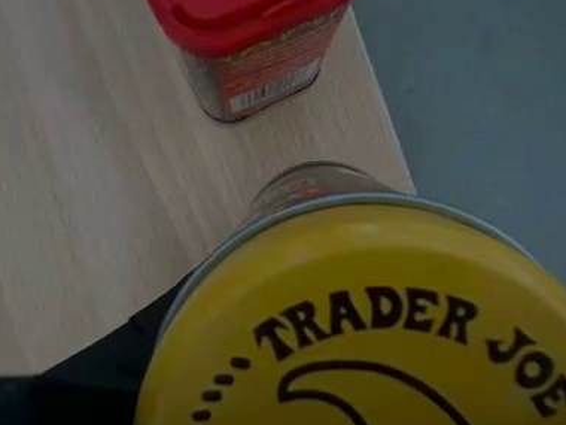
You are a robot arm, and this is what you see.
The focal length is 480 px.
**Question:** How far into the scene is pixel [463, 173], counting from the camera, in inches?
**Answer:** 42.9in from the camera.

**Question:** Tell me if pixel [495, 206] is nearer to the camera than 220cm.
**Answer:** yep

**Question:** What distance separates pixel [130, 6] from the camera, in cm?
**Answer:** Its depth is about 17.5cm.

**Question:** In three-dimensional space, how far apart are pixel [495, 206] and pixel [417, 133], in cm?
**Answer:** Around 24.3cm, point to point.

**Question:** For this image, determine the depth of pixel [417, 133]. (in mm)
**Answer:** That's 1083mm.

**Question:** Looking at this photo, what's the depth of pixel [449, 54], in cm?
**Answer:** I'd estimate 109.4cm.

